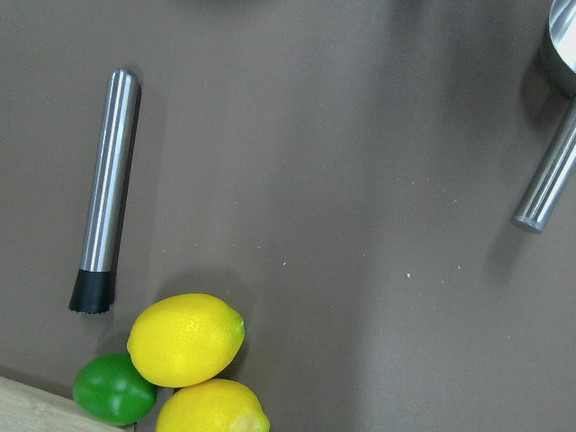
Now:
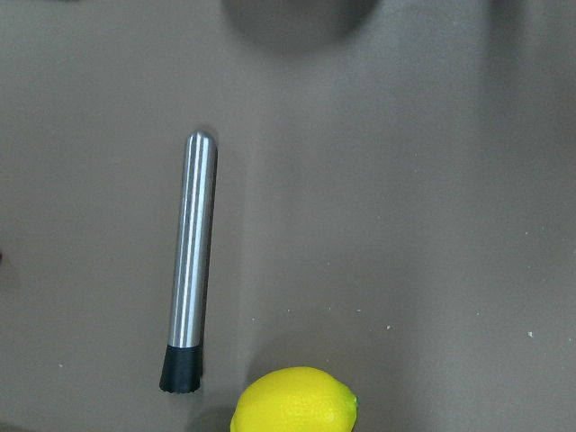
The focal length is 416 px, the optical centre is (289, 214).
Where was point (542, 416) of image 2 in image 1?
[412, 350]
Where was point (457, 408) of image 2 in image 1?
[339, 340]
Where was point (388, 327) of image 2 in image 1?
[284, 263]
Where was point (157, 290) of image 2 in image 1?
[77, 220]
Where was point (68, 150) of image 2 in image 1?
[3, 82]
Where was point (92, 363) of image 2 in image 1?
[12, 286]
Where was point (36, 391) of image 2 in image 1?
out of view
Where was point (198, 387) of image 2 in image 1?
[107, 310]
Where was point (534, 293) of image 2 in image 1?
[414, 239]
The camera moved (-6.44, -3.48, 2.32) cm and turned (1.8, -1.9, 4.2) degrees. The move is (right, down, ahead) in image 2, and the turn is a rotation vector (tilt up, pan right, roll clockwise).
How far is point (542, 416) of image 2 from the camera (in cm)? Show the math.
Match in image 1: (412, 350)
Lens distortion: small
With the camera's turn undone = (412, 350) rotated by (-1.8, 1.9, -4.2) degrees = (439, 356)
Parallax in x = 439 - 542 = -103 px
Pixels from centre = 439 - 289 = 150 px
Depth = (focal length * move right - pixels from centre * move ahead) / parallax = (416 * (-6.44) - 150 * 2.32) / (-103) = (-2679.04 - 348) / (-103) = -3027.04 / (-103) = 29.4 cm
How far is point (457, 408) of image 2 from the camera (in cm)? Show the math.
Match in image 1: (339, 340)
Lens distortion: small
With the camera's turn undone = (339, 340) rotated by (-1.8, 1.9, -4.2) degrees = (363, 350)
Parallax in x = 363 - 457 = -94 px
Pixels from centre = 363 - 289 = 74 px
Depth = (focal length * move right - pixels from centre * move ahead) / parallax = (416 * (-6.44) - 74 * 2.32) / (-94) = (-2679.04 - 171.68) / (-94) = -2850.72 / (-94) = 30.3 cm
